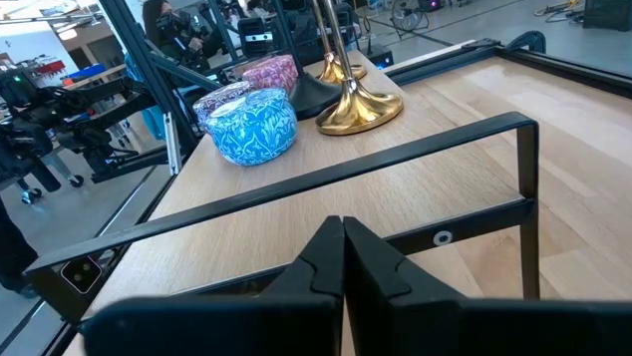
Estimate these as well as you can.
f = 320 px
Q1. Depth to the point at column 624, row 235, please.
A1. 25.9 centimeters

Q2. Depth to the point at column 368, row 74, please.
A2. 33.4 centimeters

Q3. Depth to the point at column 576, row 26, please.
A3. 312.8 centimeters

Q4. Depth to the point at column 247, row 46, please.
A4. 56.1 centimeters

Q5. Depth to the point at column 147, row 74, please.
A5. 68.9 centimeters

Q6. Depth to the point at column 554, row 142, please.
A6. 38.3 centimeters

